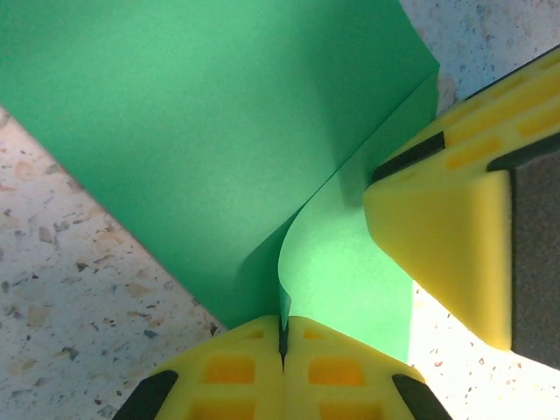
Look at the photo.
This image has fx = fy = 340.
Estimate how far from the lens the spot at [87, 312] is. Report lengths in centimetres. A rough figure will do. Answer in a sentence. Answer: The depth is 8 cm.
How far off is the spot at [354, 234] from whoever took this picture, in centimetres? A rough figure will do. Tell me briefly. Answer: 10 cm.
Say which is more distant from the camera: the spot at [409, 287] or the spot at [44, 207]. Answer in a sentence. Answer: The more distant is the spot at [409, 287].
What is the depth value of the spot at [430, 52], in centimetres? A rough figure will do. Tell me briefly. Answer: Close to 10 cm.
